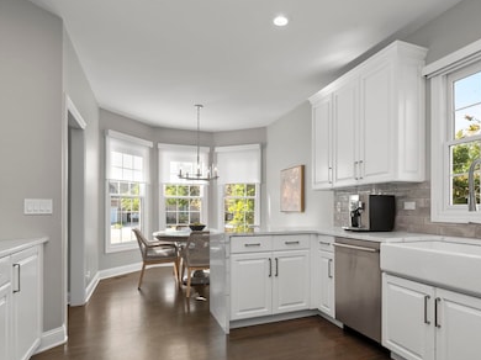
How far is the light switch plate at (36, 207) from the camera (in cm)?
269.9
